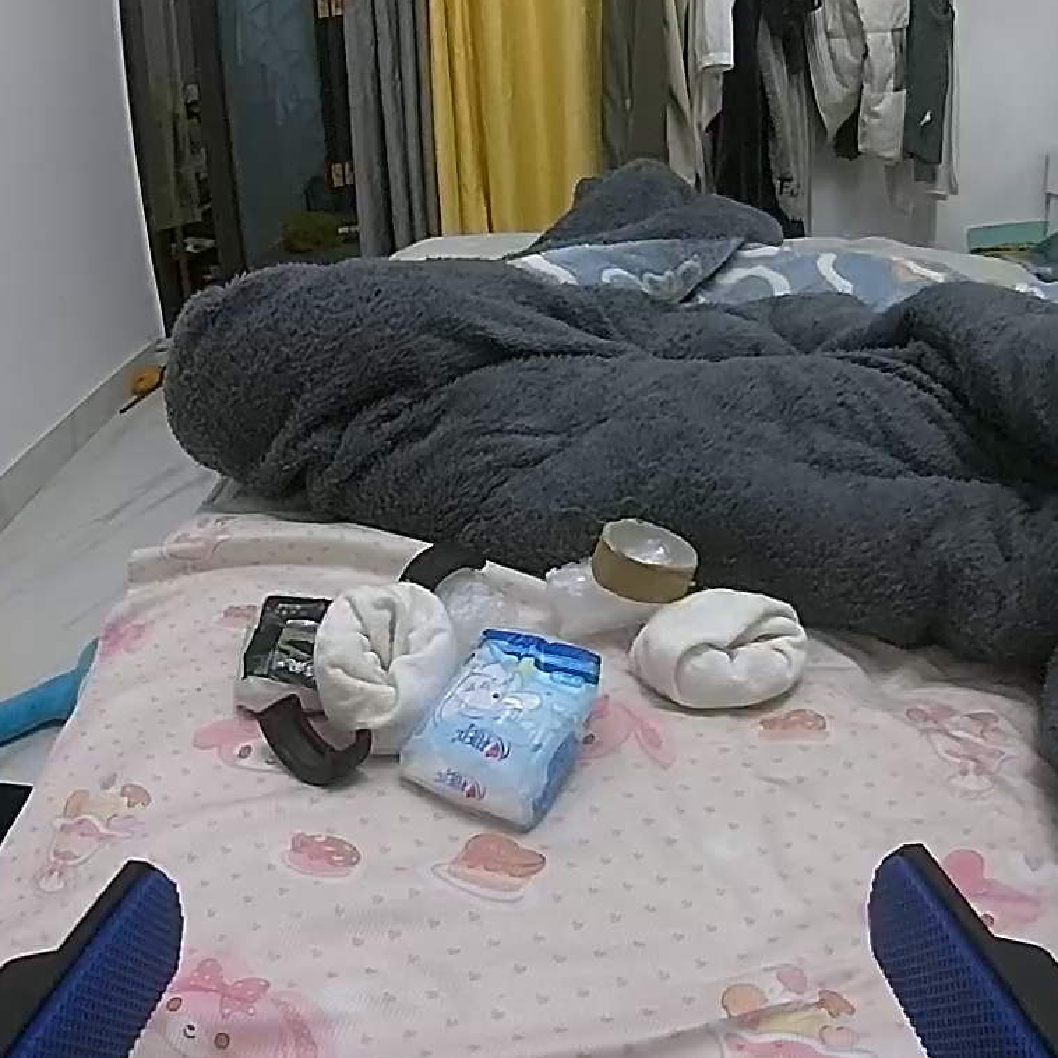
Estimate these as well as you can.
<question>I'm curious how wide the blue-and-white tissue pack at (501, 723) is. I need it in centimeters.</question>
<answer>5.7 cm</answer>
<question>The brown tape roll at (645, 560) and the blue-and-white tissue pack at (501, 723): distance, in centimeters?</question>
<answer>11.7 cm</answer>
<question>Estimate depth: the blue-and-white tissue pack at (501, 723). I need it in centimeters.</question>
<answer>31.7 cm</answer>
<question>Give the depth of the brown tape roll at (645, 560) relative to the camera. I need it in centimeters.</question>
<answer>39.0 cm</answer>
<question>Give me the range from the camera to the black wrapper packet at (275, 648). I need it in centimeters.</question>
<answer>37.4 cm</answer>
